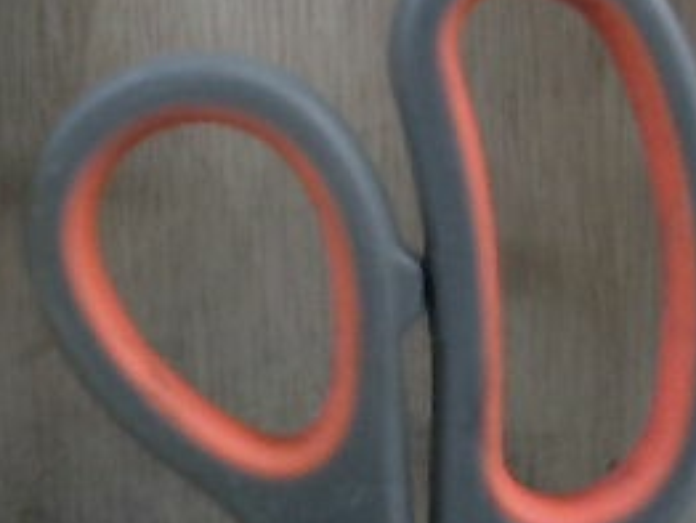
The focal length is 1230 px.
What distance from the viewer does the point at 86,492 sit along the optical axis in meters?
0.214

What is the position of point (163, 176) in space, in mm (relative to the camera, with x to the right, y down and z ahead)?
(-31, -14, 208)

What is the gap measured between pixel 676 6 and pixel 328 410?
103 mm

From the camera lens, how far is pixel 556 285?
0.693 feet

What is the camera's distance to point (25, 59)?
205 millimetres

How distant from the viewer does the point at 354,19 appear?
0.205 meters

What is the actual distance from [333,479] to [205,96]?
0.047 m

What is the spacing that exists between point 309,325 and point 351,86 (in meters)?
0.041

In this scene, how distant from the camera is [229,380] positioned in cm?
21.3

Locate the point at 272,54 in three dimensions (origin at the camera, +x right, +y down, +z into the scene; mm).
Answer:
(-13, -34, 205)

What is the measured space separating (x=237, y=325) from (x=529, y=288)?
0.165ft

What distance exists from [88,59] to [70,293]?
0.075m

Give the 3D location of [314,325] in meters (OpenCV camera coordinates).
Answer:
(-0.006, 0.011, 0.211)

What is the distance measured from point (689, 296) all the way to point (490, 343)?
0.99 inches

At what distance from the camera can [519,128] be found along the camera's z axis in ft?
0.683

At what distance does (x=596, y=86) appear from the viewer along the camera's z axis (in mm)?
207

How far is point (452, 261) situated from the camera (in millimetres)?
142

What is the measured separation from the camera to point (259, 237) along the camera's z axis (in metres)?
0.209
